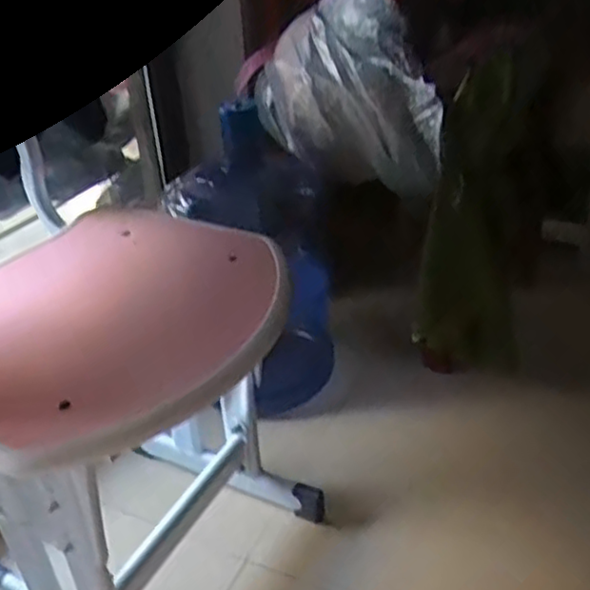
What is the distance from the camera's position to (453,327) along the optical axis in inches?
45.14

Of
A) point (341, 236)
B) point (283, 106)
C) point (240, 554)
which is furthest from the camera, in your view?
point (341, 236)

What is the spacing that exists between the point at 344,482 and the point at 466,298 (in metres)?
0.478

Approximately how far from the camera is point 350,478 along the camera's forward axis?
4.408ft

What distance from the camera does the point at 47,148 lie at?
1.236m

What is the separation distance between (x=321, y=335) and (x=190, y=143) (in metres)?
0.427

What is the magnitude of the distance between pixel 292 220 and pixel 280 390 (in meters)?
0.384

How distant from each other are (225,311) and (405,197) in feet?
1.157

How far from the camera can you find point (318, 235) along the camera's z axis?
115.6cm

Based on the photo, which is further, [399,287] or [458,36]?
[399,287]

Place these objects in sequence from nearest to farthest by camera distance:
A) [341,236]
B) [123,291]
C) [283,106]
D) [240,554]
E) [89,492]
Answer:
1. [89,492]
2. [123,291]
3. [240,554]
4. [283,106]
5. [341,236]

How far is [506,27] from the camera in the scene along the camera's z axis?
2.841 feet

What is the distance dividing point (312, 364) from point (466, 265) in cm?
39.4

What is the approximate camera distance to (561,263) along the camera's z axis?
1447 millimetres

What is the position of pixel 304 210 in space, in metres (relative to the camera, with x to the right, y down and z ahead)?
(0.016, -0.139, 1.137)

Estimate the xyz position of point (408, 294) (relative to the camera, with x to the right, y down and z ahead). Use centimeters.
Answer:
(18.8, -0.1, 113.2)

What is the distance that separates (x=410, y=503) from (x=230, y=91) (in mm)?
826

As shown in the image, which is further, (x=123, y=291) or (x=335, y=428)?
(x=335, y=428)

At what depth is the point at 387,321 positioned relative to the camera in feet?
3.932

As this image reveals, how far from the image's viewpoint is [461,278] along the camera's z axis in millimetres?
1081

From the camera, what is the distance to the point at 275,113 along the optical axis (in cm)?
106.3

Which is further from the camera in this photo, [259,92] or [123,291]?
[259,92]

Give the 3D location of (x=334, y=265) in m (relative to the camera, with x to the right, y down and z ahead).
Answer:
(0.068, -0.051, 1.182)
